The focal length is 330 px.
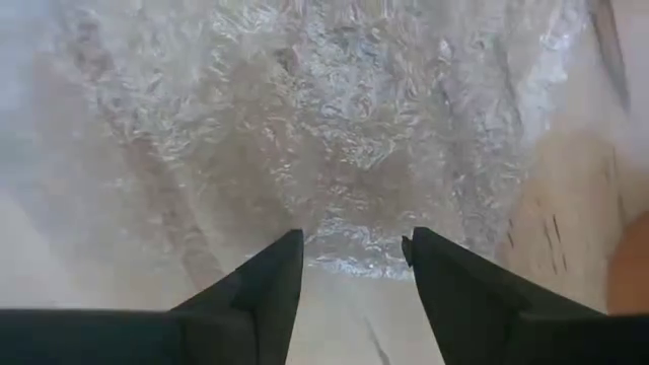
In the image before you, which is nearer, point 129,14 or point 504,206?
point 129,14

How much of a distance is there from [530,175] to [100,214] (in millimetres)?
152

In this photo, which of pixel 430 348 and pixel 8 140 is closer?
pixel 8 140

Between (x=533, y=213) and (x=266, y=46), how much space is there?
11.8 centimetres

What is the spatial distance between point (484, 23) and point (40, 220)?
0.16 m

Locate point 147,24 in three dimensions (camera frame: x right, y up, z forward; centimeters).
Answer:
(-5.1, 4.6, 9.3)

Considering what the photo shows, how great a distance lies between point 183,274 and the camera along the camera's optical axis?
111 mm

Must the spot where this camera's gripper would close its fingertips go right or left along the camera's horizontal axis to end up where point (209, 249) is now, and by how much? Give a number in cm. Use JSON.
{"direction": "left", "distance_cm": 5.0}

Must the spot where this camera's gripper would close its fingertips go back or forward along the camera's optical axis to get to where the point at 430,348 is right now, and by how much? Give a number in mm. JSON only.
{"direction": "forward", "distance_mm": 28}

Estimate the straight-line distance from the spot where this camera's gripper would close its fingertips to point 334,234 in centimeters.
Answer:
1.1

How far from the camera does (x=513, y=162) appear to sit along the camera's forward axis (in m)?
0.12

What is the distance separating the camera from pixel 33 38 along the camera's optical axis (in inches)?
3.52

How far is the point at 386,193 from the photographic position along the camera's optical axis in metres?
0.12

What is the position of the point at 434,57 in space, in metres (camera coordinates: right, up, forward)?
(0.037, 0.043, 0.110)

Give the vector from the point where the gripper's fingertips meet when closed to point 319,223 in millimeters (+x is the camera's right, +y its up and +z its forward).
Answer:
(-12, 5, 7)

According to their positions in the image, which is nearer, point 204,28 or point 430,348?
point 204,28

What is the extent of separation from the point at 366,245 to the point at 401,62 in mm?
65

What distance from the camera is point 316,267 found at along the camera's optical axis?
4.70 inches

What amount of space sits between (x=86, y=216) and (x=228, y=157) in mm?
47

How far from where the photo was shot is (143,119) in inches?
3.89

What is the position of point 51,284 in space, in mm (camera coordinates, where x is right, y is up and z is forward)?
(-87, -32, 104)

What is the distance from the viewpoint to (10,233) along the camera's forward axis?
3.88 inches

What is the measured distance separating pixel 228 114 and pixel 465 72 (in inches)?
3.20

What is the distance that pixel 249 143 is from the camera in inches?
4.17

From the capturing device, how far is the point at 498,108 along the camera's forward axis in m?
0.12
